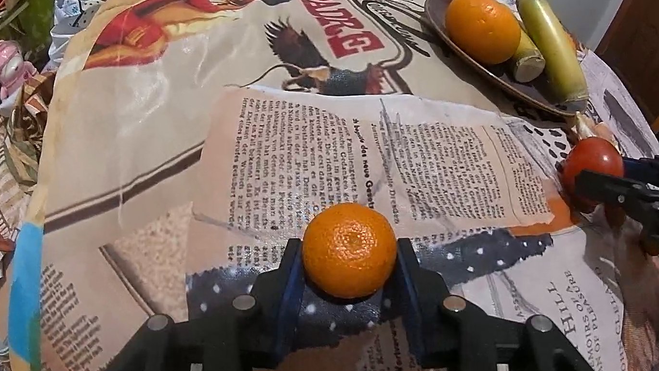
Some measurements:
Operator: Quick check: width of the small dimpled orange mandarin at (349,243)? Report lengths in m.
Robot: Something like 0.034 m.
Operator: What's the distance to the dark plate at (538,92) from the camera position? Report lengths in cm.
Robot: It's 23.0 cm away.
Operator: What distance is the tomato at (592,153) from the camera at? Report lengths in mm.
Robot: Around 151 mm.
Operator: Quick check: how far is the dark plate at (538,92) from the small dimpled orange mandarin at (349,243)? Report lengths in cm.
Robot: That's roughly 24.0 cm.
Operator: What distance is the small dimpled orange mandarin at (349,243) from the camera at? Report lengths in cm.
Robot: Maybe 10.0 cm.
